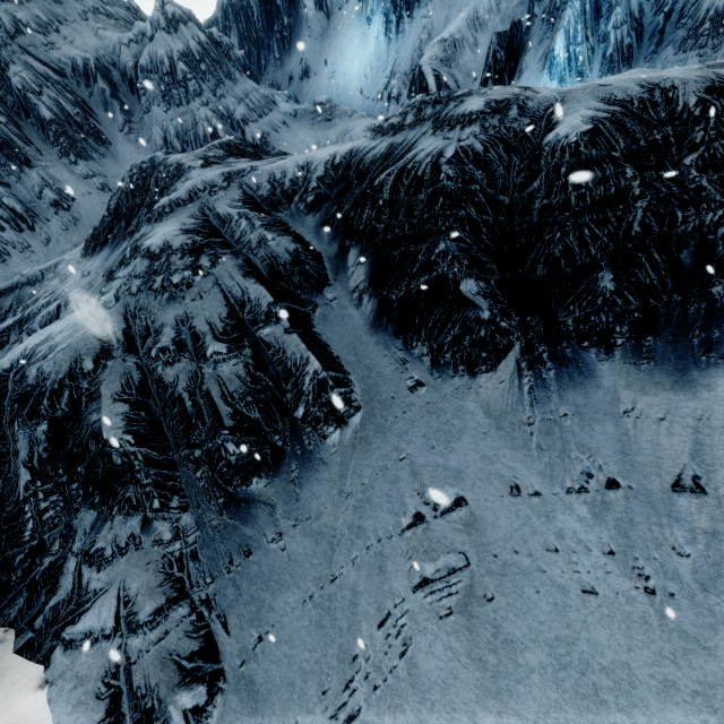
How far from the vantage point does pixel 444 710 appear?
2.19m

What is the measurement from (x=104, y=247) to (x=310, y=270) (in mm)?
7609

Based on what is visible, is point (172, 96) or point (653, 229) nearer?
point (653, 229)

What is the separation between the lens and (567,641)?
2.25 m

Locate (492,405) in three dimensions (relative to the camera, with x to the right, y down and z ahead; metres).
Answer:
(1.21, 0.40, 3.35)

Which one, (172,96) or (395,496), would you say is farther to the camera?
(172,96)

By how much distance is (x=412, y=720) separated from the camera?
220cm

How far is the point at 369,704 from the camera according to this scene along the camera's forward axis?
7.57 ft

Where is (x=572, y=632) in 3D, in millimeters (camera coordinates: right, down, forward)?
(1320, 1696, 2266)

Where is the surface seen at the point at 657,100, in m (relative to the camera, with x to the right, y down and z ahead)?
(2.92, -2.59, 3.58)

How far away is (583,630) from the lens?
7.41 ft

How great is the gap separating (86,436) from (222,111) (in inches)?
626

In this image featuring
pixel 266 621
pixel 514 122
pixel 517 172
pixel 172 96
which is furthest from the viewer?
pixel 172 96

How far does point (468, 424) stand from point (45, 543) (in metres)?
4.22

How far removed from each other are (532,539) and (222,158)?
1037 centimetres

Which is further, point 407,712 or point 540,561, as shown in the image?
point 540,561

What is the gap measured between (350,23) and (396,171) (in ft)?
73.7

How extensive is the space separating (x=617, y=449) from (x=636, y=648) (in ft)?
4.18

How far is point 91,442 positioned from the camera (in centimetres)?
374

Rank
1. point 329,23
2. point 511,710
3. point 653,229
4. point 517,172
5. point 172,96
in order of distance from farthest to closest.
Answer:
point 329,23
point 172,96
point 517,172
point 653,229
point 511,710

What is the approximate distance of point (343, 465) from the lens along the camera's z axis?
11.0ft

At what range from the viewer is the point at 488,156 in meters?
4.05

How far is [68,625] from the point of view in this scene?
9.68 feet
